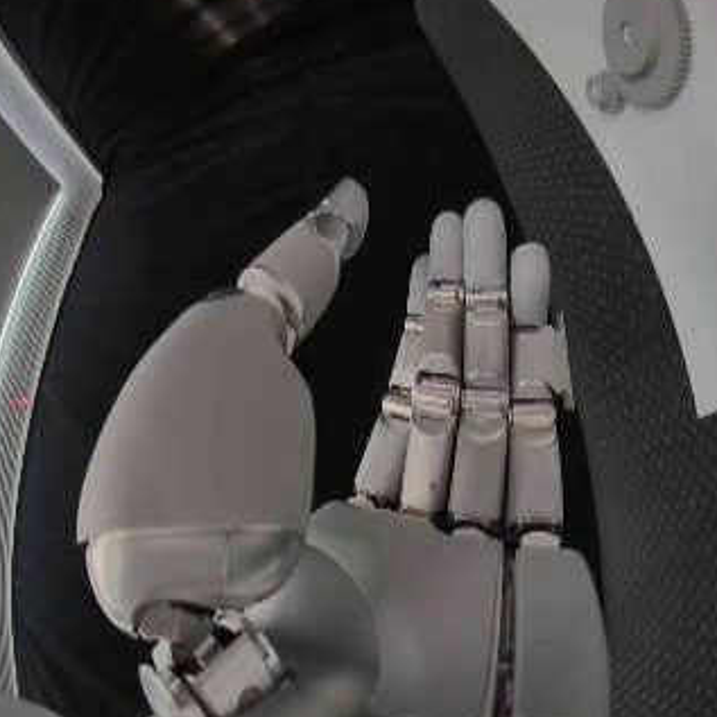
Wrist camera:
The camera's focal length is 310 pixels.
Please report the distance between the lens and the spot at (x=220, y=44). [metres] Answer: 1.079
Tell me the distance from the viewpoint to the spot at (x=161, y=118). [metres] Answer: 1.324
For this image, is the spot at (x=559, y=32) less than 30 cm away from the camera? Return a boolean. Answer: True
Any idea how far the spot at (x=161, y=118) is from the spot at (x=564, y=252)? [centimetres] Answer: 199.0
